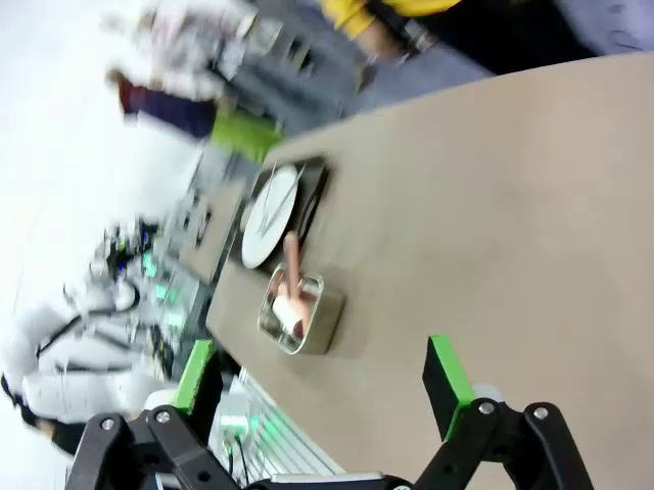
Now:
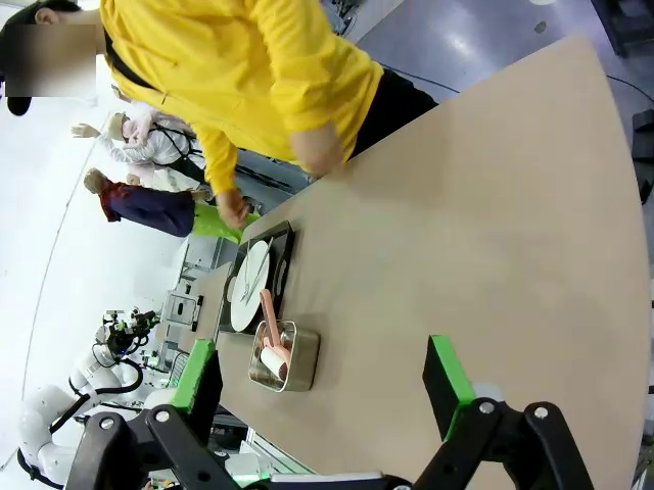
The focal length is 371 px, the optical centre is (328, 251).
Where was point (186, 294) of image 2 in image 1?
[194, 208]
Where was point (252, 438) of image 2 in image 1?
[247, 379]
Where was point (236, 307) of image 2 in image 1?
[249, 240]
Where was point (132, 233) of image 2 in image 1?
[146, 138]
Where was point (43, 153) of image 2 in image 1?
[64, 51]
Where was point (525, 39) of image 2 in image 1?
[594, 16]
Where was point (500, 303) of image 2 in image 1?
[571, 325]
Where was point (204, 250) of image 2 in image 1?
[219, 159]
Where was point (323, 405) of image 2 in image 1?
[338, 376]
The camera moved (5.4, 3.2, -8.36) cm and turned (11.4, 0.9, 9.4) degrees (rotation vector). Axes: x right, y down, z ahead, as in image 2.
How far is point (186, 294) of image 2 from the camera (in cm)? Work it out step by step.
Same point in image 1: (194, 208)
Lens distortion: too large to triangulate
Depth by eye ≈ 286.8 cm
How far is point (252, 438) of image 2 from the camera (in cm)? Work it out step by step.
Same point in image 1: (247, 379)
Lens distortion: too large to triangulate
Depth by eye ≈ 105.6 cm
